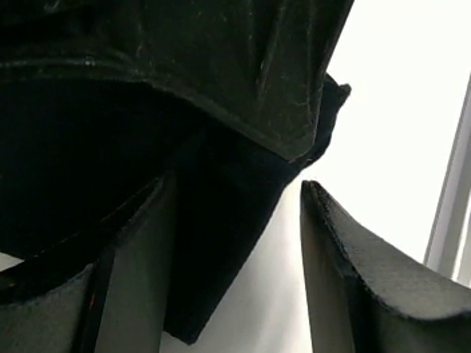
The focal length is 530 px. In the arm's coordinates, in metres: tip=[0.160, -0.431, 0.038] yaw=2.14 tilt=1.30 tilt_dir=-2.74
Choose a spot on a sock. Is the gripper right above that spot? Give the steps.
Sock: at (220, 245)
Going straight down, the gripper lands at: (199, 206)
Gap right in the picture ≈ 0.008 m
Gap up in the picture ≈ -0.012 m
Picture right, in the arm's axes = (cos(yaw), sin(yaw)) = (cos(2.14), sin(2.14)) = (-0.539, 0.842)
Picture up, in the arm's axes = (-sin(yaw), cos(yaw)) = (-0.842, -0.539)
Move = gap right * picture right + gap up * picture up = 0.008 * (-0.539, 0.842) + (-0.012) * (-0.842, -0.539) = (0.006, 0.013) m
Goal = tip + move = (0.160, -0.431) + (0.006, 0.013) = (0.166, -0.418) m
Length of the move = sqrt(0.006^2 + 0.013^2) = 0.014 m
Lined up (within 0.02 m)? 0.014 < 0.02, so yes
